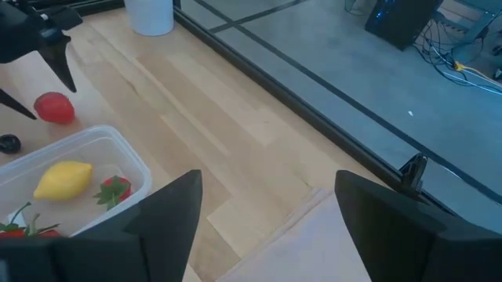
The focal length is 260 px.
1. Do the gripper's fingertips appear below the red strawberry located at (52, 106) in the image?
Yes
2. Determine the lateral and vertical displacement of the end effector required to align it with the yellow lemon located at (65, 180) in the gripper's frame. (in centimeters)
left 22.3, then down 8.8
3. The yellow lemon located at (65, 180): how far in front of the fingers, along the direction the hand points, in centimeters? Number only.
15.8
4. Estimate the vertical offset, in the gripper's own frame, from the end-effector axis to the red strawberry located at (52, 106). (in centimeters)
down 2.3
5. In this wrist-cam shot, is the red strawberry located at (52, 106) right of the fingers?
No
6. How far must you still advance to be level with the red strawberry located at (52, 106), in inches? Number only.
10.0
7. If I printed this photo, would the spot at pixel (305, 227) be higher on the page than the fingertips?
No
